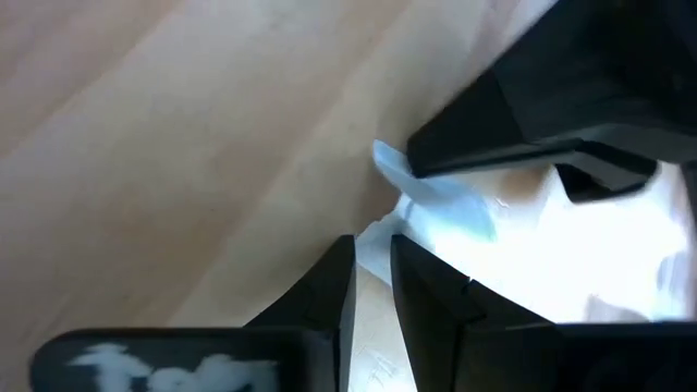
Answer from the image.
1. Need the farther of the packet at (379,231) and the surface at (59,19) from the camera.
the packet at (379,231)
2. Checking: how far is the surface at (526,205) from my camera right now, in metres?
0.177 metres
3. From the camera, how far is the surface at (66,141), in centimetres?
6.7 centimetres
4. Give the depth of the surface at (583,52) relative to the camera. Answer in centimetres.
9.9 centimetres
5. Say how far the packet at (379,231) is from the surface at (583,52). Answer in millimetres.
78 millimetres
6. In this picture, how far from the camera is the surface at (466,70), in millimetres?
146 millimetres
